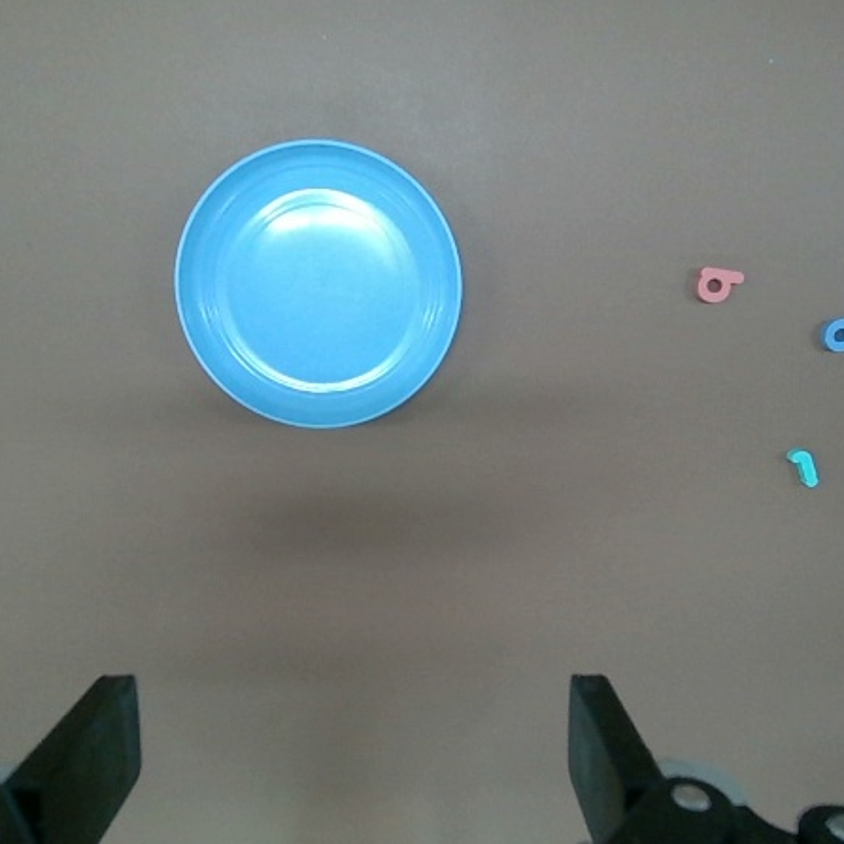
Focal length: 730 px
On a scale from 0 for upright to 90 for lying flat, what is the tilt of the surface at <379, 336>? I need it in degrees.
87°.

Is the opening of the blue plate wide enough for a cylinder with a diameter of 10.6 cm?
Yes.

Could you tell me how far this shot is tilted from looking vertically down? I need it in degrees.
14°.

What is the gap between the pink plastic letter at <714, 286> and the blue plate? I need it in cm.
17.4 cm.

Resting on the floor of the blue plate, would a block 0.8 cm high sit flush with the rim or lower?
Yes.

